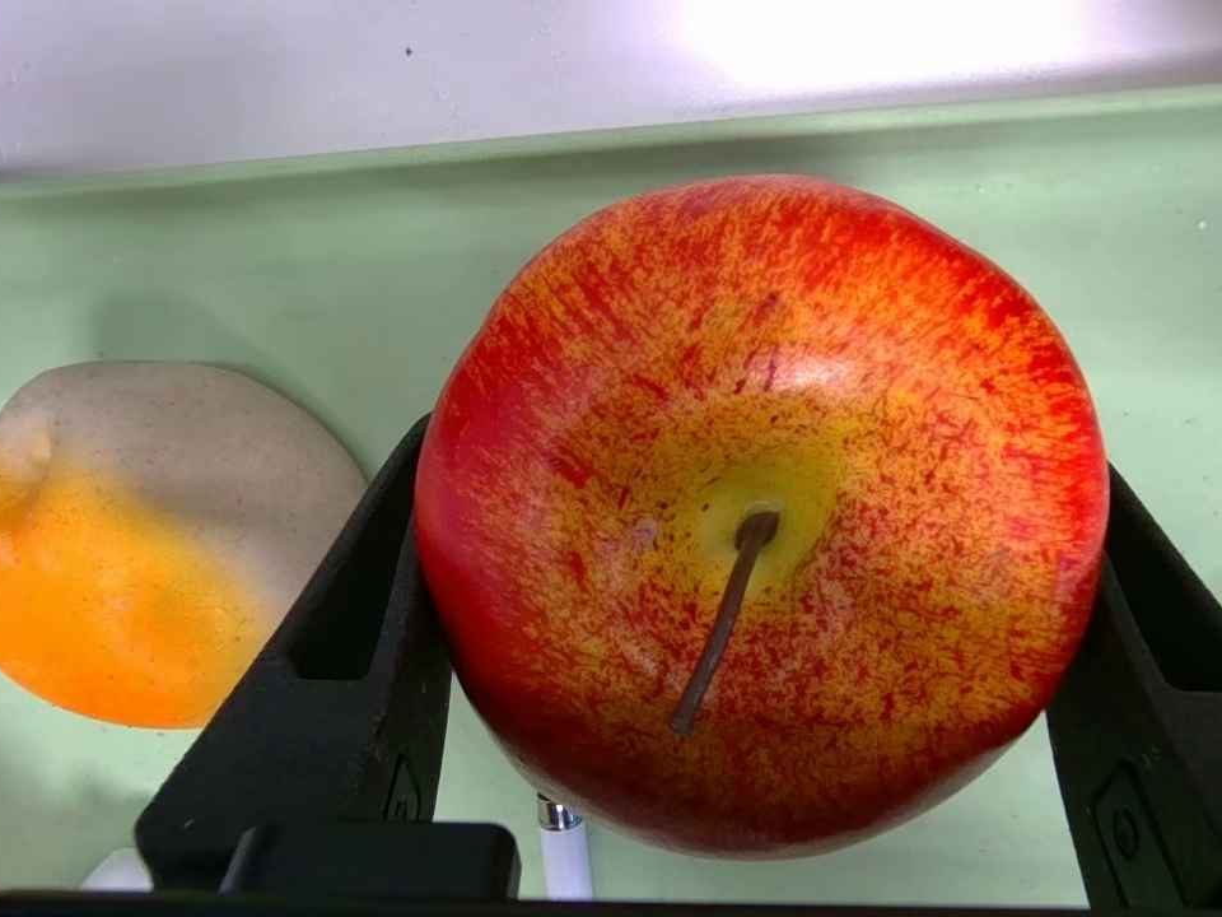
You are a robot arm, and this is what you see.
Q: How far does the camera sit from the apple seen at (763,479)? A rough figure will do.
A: Approx. 7 centimetres.
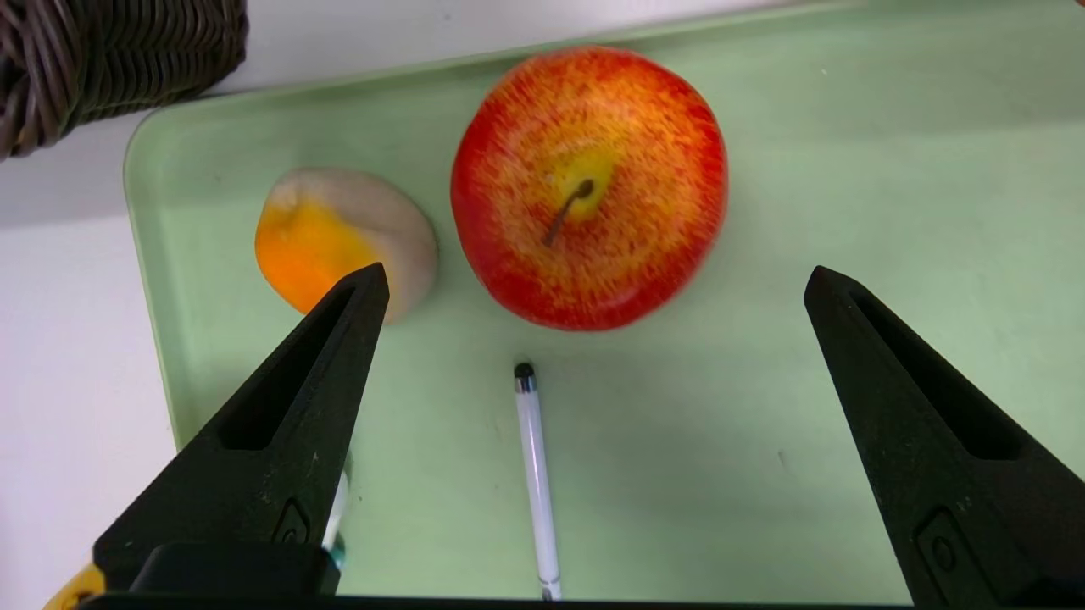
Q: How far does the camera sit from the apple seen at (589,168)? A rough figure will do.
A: Approx. 13 centimetres.
